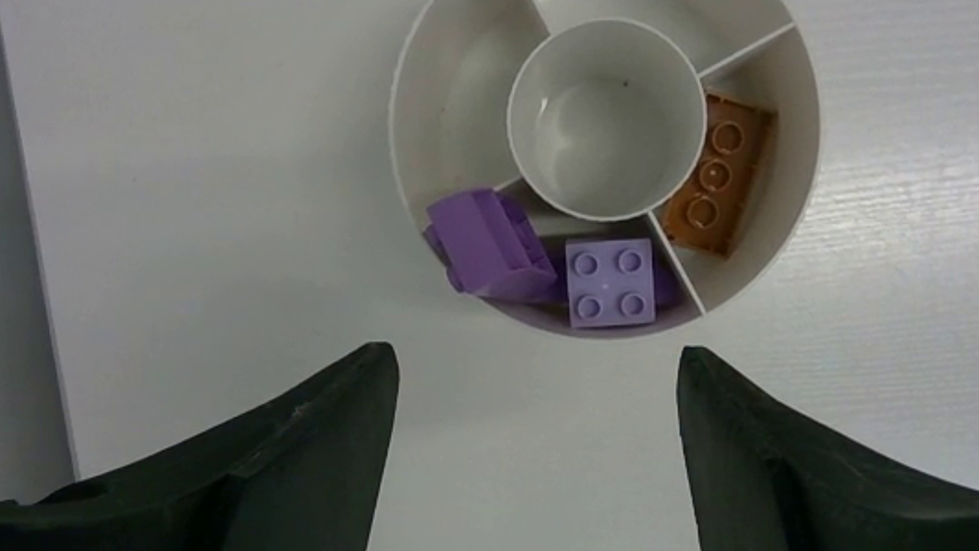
Operator: Can you tell if the purple lego seen at (612, 274) is to the right of your hand? (Y/N)
Robot: Y
Operator: Say left or right: where is the gripper relative to the orange lego seen at (700, 215) in the picture?
Robot: left
Operator: in the picture, is the round cup down or up relative to the purple lego seen at (612, 274)?
Robot: up
Operator: How should the gripper move sideways to line up with the round cup: to the left or to the right?
Robot: right
Operator: gripper goes 30 cm forward, fingertips past the orange lego seen at (700, 215)? (Y/N)
Robot: Y
Operator: If the robot picked up the orange lego seen at (700, 215) and carried it over to the round cup, would it move up or down in the image?
Robot: up
